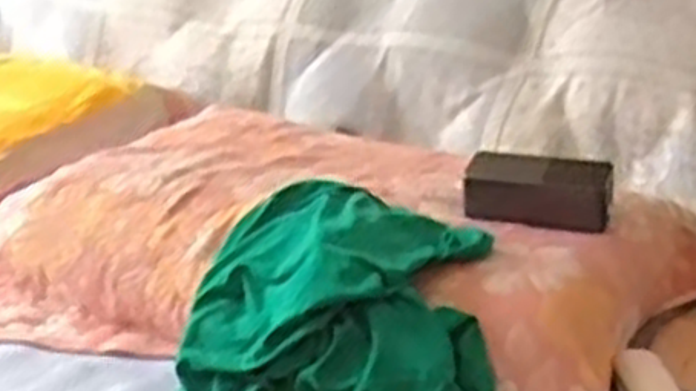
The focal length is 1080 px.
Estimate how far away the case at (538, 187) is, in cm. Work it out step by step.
Edge pixels: (462, 183), (612, 198)
Actual size ≈ 13.6 cm
Apparent size = sqrt((612 - 462)^2 + (198 - 183)^2) = 151 px
Depth = focal length * actual size / apparent size = 1080 * 13.6 / 151 = 97.3 cm
